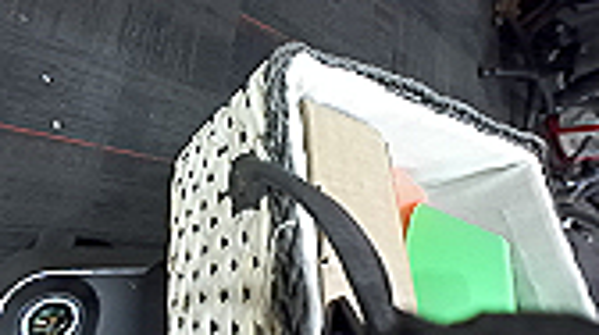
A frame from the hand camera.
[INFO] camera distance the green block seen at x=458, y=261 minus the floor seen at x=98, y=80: -34.2 centimeters
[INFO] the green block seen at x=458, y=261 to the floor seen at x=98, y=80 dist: 72.7 centimeters
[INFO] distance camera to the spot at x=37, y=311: 36.2 centimeters
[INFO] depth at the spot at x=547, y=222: 36.2 centimeters
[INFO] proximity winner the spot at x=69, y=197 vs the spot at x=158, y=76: the spot at x=69, y=197
